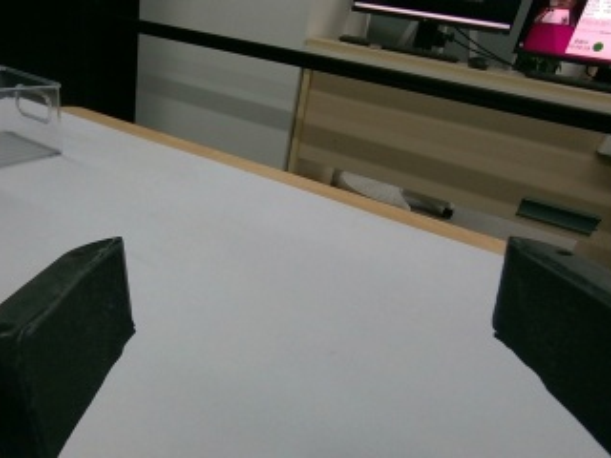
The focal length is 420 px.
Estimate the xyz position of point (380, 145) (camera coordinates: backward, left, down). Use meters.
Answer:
(-1.458, -0.258, -0.288)

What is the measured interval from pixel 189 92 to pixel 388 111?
0.779 metres

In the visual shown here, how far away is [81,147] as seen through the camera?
0.458 metres

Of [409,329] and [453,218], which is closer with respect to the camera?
[409,329]

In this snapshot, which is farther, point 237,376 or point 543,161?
point 543,161

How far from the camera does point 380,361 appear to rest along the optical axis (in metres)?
0.243

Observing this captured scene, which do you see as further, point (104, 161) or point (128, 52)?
point (128, 52)

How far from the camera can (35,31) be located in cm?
113.4

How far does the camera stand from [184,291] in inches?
10.39

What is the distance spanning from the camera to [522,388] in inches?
9.61

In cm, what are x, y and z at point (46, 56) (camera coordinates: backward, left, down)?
(-118.8, 77.9, -52.1)

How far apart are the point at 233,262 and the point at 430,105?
1208mm

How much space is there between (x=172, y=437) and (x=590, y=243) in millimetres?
1460

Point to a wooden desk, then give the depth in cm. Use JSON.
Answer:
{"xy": [463, 144], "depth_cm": 135.1}

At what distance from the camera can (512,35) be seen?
1523 mm

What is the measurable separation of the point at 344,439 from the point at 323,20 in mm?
1528

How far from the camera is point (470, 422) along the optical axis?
21.5 centimetres

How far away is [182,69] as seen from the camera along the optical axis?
159.2 cm
